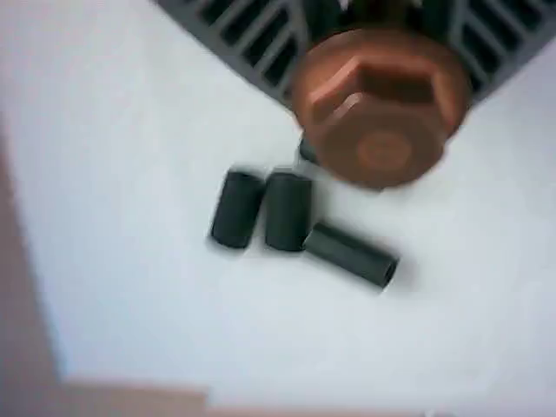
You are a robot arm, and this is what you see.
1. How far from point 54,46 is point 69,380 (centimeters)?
22.3 centimeters
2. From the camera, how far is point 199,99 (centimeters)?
31.1 centimeters
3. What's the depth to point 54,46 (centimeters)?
27.6 centimeters
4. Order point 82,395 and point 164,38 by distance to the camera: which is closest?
point 82,395
